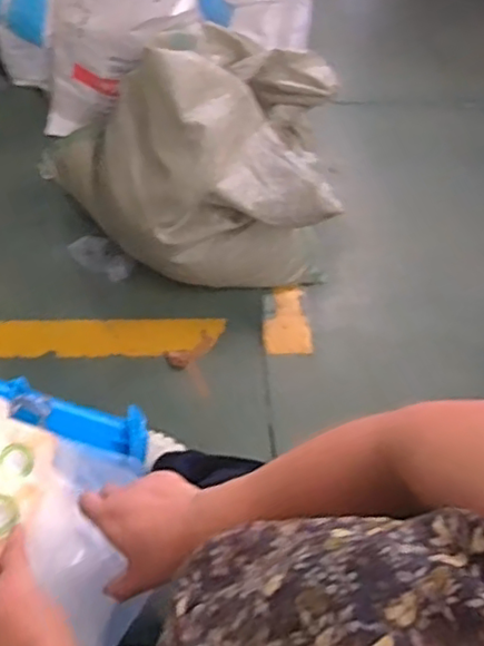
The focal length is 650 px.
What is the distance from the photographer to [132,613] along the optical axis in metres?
0.665

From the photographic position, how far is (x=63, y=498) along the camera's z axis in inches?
26.72

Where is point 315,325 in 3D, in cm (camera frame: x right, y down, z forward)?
(17.4, -1.2, 170.3)

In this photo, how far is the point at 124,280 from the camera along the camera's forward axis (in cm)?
160.4

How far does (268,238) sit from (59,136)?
0.662 metres

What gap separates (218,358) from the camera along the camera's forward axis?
157.0 cm

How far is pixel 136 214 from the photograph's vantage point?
56.16 inches

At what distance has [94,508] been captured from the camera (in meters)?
0.628

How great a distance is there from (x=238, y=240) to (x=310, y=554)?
3.733ft

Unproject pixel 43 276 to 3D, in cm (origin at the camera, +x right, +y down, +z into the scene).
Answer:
(-48.8, -12.0, 154.5)

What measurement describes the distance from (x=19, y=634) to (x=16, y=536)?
0.289ft

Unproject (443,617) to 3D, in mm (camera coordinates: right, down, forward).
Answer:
(69, 101, 271)

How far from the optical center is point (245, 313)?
5.319 feet

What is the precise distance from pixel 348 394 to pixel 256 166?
0.572 metres

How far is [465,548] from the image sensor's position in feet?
0.975

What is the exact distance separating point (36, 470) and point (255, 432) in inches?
34.24

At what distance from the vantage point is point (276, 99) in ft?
4.964
